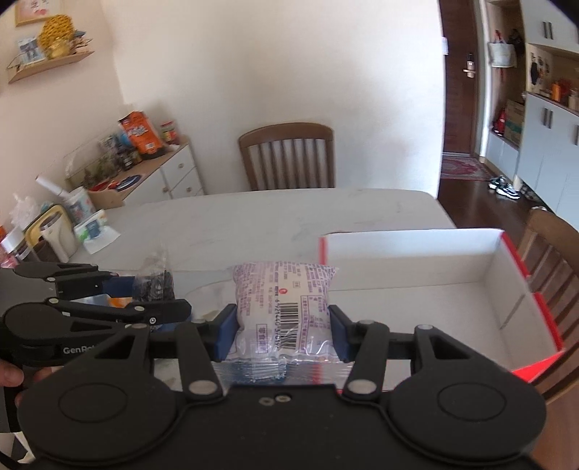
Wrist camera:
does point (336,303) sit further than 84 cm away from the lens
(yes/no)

No.

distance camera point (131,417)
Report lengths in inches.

About 1.6 in from the camera.

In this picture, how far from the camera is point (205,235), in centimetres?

Looks like 60.3 cm.

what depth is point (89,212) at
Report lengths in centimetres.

Looks like 79.9 cm.

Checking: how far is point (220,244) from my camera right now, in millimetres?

570 mm from the camera.

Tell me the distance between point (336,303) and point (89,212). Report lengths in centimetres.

91.3 cm or so.

